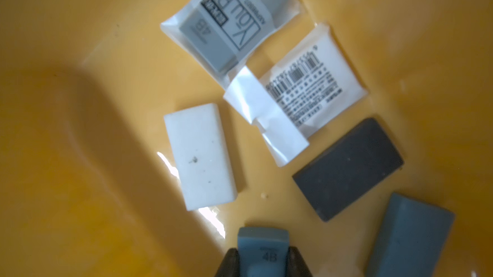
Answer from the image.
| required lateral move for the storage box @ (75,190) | left |
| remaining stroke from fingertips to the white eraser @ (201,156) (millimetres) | 16 |
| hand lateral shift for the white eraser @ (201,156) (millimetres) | left: 27 |
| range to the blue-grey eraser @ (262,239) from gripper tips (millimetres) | 15 |
